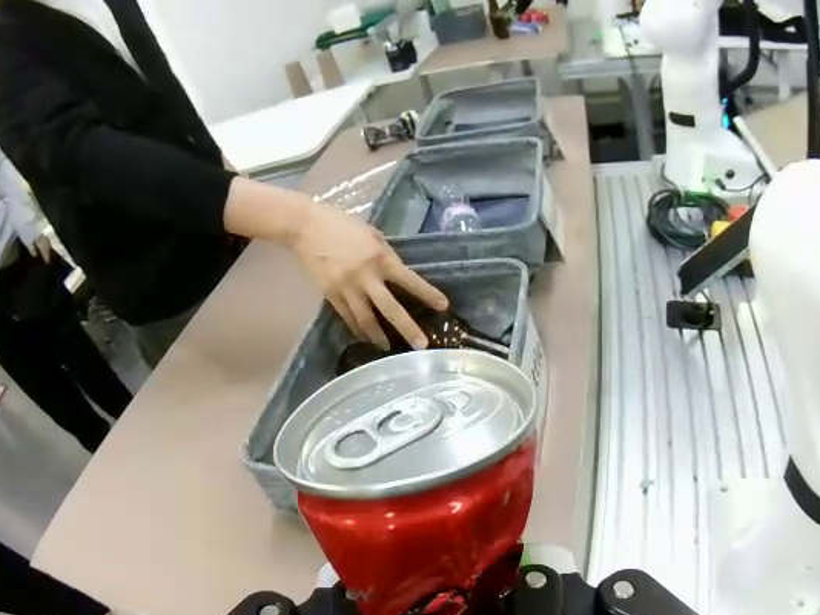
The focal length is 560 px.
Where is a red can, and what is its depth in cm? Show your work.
Pixel: (406, 456)
Edge pixels: (312, 530), (535, 416)
Size in pixels = √((535 - 312)² + (530 - 416)²) = 250 px
Physical size ≈ 4.4 cm
Depth = focal length × physical size / size in pixels = 560 × 4.4 / 250 = 9.9 cm
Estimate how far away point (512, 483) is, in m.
0.091
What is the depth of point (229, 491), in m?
0.572
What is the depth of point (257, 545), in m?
0.508
